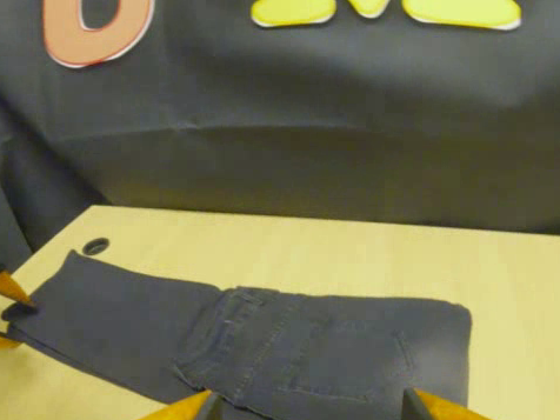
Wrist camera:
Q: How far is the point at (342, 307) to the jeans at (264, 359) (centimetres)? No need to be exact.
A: ~11 centimetres
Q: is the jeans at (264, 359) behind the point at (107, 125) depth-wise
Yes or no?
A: No.
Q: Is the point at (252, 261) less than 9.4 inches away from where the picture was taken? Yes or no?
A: No.
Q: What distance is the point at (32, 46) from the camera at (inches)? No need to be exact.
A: I'd say 23 inches.
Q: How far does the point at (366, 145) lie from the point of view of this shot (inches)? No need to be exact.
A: Estimated at 20 inches.
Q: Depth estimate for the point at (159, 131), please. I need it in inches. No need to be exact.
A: I'd say 25 inches.
